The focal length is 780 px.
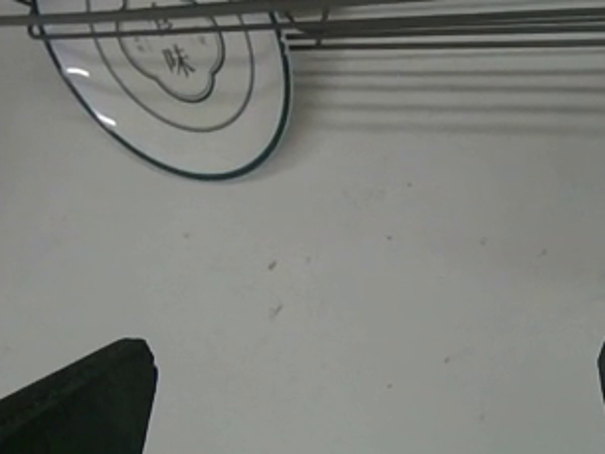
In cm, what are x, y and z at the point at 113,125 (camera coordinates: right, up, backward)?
(-12.4, 6.8, -54.3)

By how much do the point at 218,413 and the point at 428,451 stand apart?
13.1 cm

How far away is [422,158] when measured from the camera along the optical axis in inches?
16.74

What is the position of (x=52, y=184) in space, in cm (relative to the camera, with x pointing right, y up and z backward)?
(-17.5, 3.0, -57.9)

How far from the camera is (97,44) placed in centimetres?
51.3

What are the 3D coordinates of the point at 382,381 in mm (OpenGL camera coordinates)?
(42, -81, -404)

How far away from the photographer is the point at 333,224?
0.45m

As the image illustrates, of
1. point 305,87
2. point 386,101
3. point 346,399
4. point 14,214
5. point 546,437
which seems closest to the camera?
point 546,437

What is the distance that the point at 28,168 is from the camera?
1.957 ft

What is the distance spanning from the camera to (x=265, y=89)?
1.542 feet

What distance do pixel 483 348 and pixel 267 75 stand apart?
20.3 cm

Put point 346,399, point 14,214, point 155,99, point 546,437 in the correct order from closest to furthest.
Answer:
point 546,437, point 346,399, point 155,99, point 14,214

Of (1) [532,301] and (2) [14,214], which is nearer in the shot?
(1) [532,301]

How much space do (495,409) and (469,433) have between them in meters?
0.02

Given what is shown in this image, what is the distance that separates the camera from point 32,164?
0.60 m

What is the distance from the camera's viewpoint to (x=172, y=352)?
1.586ft

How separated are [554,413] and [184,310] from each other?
0.23 metres

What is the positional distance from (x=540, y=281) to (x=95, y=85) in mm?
319

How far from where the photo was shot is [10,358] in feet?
1.83

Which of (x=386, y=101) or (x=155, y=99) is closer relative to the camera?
(x=386, y=101)

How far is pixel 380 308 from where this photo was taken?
416 mm

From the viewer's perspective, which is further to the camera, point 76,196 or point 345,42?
point 76,196

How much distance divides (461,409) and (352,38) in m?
0.23
